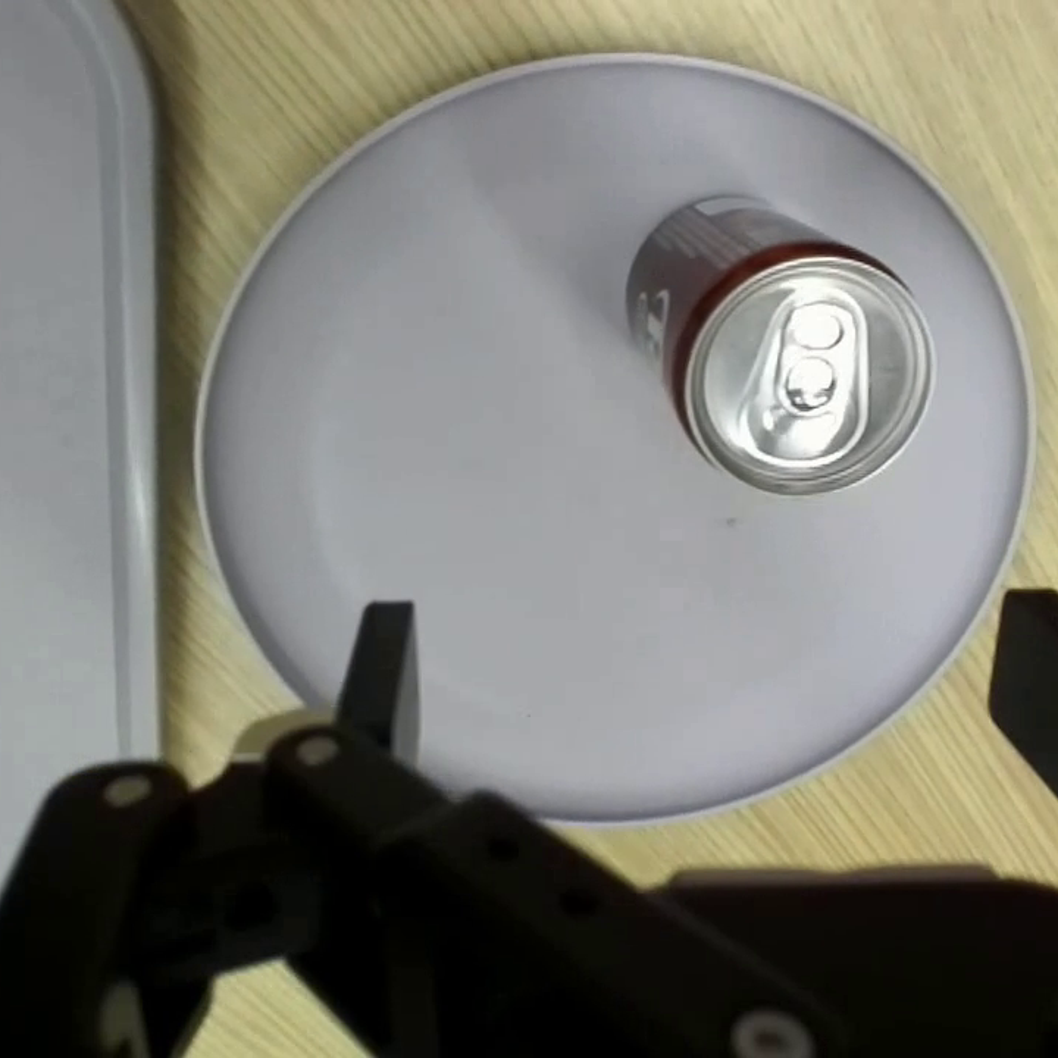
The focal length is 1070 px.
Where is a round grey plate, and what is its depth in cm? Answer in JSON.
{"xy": [688, 626], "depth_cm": 37.8}
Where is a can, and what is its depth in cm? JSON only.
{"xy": [779, 325], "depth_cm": 22.7}
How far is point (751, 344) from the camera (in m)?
0.229
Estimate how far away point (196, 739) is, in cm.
40.5
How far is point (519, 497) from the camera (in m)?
0.358
